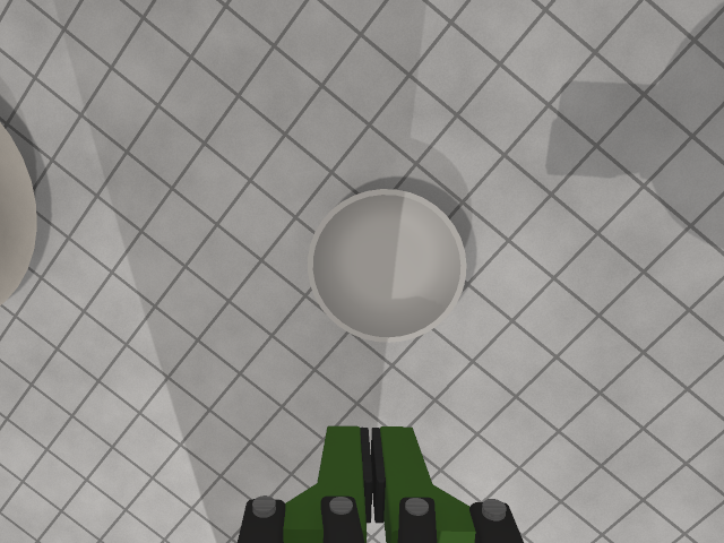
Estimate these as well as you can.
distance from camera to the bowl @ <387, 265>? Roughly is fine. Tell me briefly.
That's 377 mm.
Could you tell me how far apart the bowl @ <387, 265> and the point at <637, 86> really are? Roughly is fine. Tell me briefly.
About 157 mm.
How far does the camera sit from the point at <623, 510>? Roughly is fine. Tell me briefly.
Its depth is about 408 mm.
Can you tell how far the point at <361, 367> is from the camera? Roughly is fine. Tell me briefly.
Looks like 399 mm.
